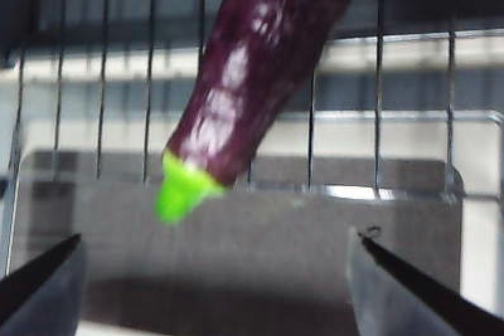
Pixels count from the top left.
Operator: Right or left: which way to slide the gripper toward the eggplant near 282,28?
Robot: Right, that's it.
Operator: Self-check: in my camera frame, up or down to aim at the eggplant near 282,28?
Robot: Up, in the camera frame.
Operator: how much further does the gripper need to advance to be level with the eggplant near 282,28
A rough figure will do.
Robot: Something like 66 millimeters.
